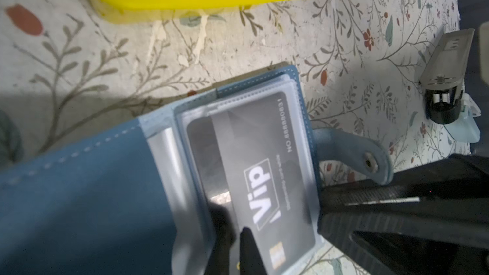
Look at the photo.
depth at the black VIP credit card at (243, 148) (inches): 3.8
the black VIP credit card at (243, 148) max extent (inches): 3.1
